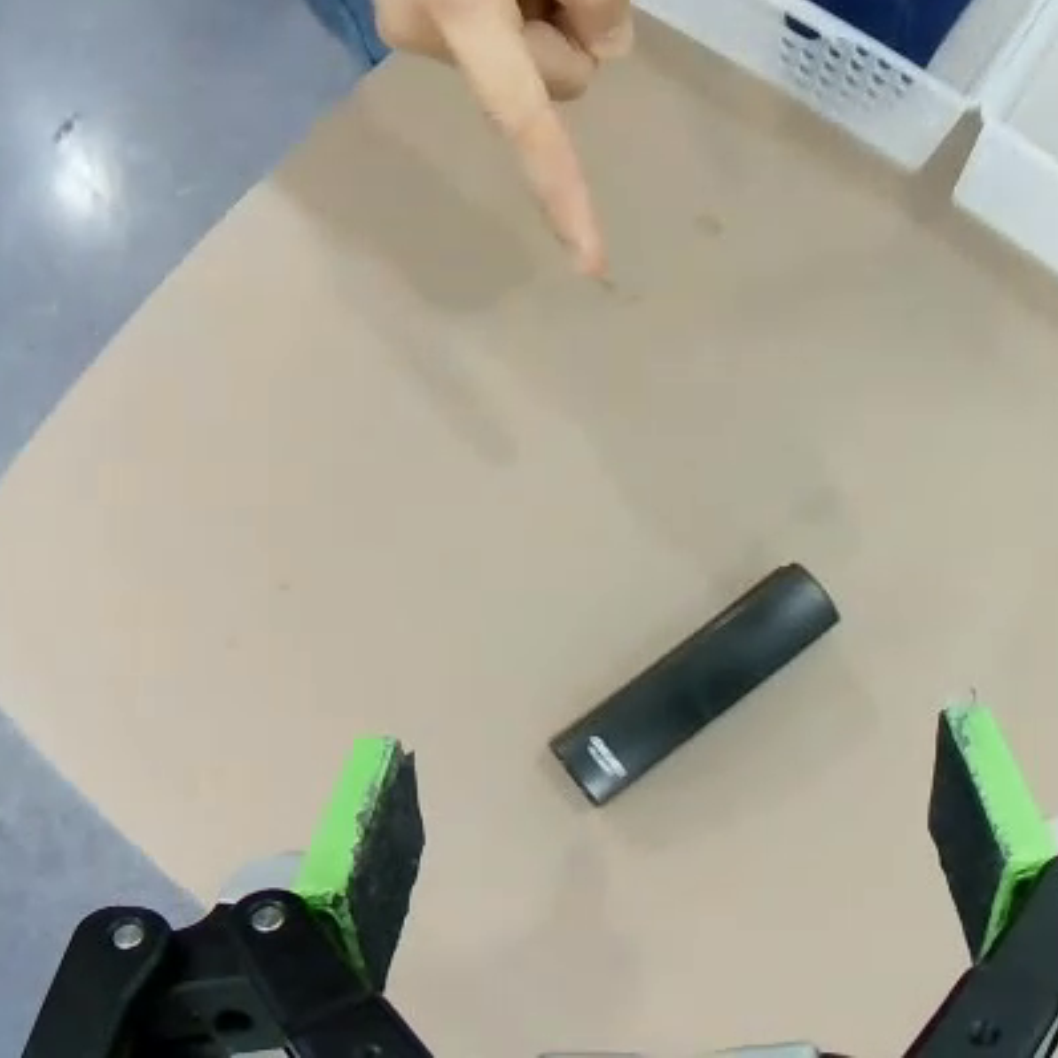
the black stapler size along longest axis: 11 cm.
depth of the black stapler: 33 cm.
